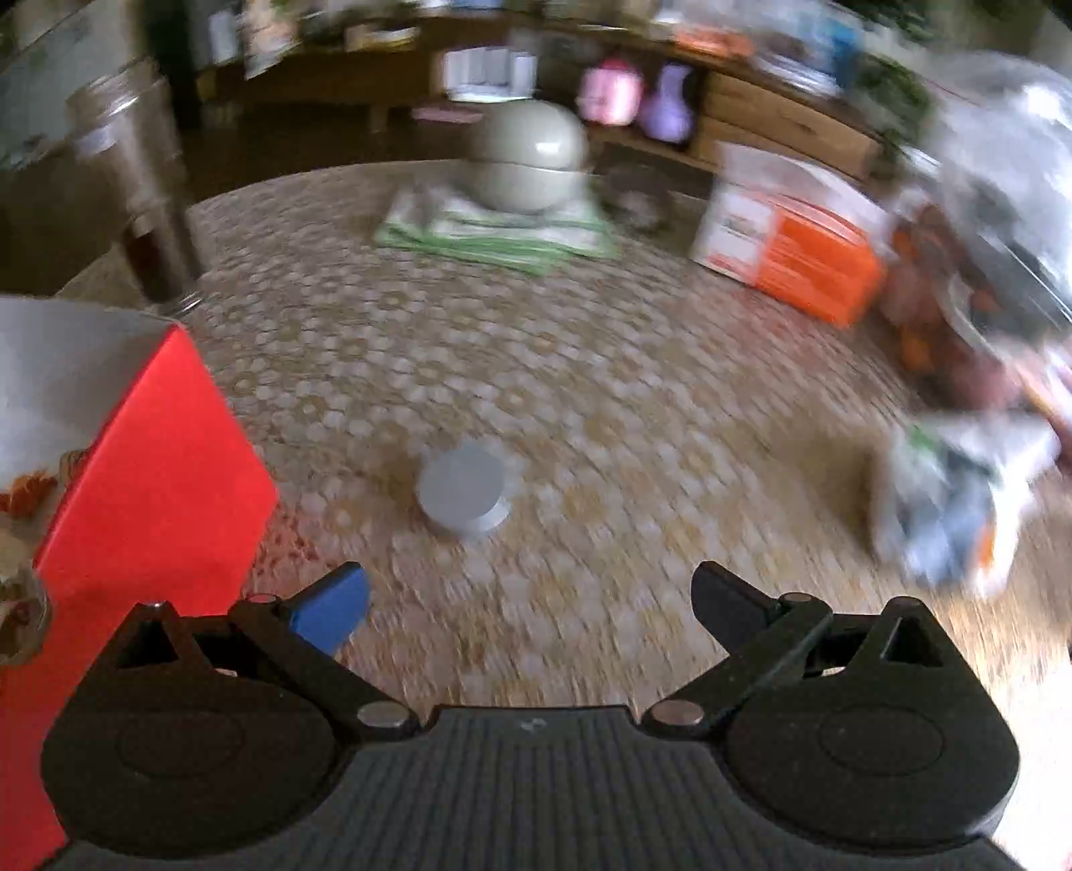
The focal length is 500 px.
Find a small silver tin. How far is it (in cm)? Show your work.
Location: (463, 495)
Opposite edges: (423, 513), (508, 471)
Size in pixels = √((508 − 423)² + (513 − 471)²) = 95 px
Actual size ≈ 4.1 cm
Depth = focal length × actual size ÷ size in pixels = 500 × 4.1 ÷ 95 = 21.6 cm
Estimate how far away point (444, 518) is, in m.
0.205
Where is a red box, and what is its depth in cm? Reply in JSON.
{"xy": [155, 496], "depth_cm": 12.5}
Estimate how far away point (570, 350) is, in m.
0.284
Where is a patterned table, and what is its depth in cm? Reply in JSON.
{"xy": [604, 376], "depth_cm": 27.6}
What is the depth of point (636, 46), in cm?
106.6
